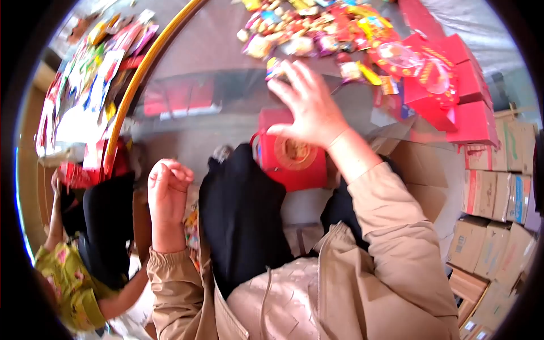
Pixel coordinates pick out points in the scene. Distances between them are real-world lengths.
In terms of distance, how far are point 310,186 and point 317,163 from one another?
0.075 m

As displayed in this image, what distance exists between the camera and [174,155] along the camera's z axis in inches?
27.91

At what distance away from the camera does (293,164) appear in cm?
52.9

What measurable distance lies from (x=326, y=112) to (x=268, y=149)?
0.858 ft

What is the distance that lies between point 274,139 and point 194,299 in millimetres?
468

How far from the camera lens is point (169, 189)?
26.6 centimetres

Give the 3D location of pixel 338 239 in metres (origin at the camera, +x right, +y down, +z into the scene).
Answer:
(0.113, 0.133, 0.319)

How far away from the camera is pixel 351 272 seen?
23.0 centimetres

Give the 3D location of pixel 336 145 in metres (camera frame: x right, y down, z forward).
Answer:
(0.094, -0.048, 0.292)

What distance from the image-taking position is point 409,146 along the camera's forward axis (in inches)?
27.34

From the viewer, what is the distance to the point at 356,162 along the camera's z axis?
27.1cm

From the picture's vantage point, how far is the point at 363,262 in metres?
0.267

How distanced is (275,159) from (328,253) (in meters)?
0.309

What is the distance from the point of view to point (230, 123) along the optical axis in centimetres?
77.0

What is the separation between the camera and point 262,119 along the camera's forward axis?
1.720ft

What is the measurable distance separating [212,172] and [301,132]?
0.586 feet

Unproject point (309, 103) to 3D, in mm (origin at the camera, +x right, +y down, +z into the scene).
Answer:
(46, -117, 276)
